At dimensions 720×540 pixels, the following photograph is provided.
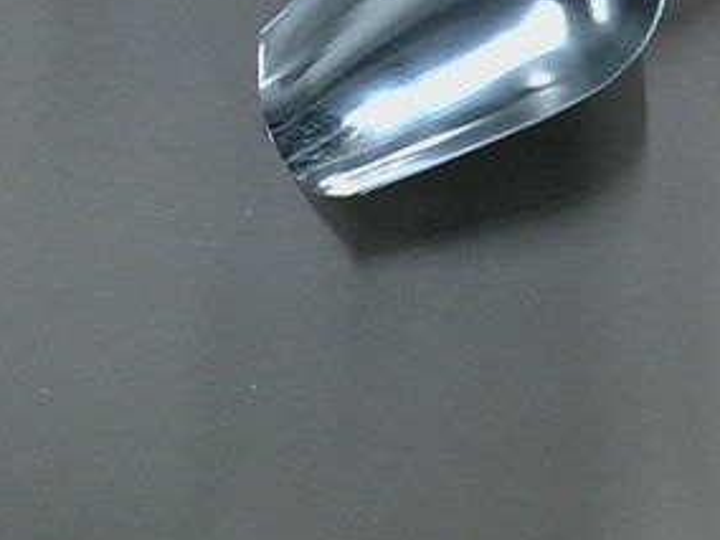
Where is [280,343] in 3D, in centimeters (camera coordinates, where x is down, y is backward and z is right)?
(2.6, -41.0, -2.8)

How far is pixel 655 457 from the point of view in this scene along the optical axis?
0.397 m

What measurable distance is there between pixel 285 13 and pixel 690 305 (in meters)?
0.176

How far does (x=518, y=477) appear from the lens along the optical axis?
0.395 m

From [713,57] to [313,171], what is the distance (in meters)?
0.156

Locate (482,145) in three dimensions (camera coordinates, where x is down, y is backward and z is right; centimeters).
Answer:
(-4.1, -39.6, 4.1)

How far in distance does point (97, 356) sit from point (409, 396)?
10.9 centimetres

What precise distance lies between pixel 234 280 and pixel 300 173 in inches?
1.75

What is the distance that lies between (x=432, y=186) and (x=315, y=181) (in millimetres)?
43

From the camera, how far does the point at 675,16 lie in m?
0.445

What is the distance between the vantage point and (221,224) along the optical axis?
422mm

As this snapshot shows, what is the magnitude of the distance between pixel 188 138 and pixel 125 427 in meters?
0.107

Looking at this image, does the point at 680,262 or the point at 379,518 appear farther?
the point at 680,262

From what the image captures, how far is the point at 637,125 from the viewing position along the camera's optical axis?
0.432 meters

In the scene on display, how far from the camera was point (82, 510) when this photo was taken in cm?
39.3

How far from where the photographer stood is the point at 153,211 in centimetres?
42.4

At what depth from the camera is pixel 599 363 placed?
407 mm

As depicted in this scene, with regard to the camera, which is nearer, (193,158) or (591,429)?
(591,429)

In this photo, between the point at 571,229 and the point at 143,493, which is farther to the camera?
the point at 571,229

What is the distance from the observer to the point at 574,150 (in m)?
0.430

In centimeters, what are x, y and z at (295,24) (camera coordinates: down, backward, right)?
(-8.6, -41.9, -2.2)
